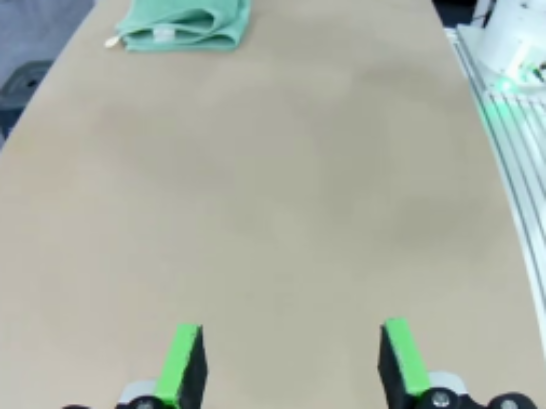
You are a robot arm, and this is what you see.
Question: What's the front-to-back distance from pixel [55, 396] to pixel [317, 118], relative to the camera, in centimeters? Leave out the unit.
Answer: 18.8

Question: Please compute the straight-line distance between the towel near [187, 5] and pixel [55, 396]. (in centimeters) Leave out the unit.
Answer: 52.0

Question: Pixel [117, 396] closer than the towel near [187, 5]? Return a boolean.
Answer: true

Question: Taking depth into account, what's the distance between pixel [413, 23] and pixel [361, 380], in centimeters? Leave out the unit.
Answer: 55.7

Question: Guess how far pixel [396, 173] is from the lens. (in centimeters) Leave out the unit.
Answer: 45.1

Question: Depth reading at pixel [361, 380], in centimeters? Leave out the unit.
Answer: 32.3

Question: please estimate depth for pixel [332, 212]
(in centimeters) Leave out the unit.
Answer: 42.1

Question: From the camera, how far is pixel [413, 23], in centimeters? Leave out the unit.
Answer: 64.4

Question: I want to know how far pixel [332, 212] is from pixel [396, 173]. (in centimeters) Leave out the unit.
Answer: 8.9

